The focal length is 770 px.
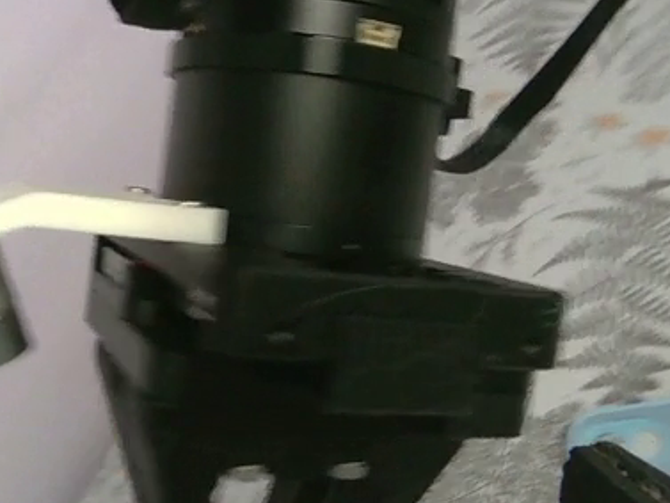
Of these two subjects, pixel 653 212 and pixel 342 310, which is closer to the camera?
pixel 342 310

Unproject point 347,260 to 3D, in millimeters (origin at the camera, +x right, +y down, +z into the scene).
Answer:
(2, 1, 140)

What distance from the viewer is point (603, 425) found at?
40.1 centimetres

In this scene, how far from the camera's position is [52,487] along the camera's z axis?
548 millimetres

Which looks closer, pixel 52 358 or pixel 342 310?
pixel 342 310

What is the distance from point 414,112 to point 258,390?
0.189ft

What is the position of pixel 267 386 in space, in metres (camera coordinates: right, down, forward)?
(-0.012, 0.023, 0.134)

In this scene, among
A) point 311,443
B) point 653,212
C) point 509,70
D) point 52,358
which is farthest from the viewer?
point 509,70

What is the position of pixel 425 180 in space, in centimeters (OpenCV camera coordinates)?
(1.7, -1.4, 15.0)

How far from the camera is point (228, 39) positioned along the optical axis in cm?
13.9

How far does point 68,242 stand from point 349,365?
0.460 m

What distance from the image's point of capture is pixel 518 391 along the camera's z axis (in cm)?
14.0

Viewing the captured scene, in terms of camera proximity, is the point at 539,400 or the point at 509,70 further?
the point at 509,70

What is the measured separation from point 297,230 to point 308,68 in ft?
0.093

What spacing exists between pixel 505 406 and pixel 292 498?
6.2cm

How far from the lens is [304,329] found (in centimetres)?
11.4

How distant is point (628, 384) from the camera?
0.410m

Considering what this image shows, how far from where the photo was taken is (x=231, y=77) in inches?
5.49

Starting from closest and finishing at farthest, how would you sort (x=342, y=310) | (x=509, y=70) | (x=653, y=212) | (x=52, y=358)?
1. (x=342, y=310)
2. (x=653, y=212)
3. (x=52, y=358)
4. (x=509, y=70)

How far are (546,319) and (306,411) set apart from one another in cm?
4.4

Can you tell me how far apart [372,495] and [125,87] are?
46.5cm

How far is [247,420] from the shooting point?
0.134 metres

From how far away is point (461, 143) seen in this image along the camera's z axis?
574mm
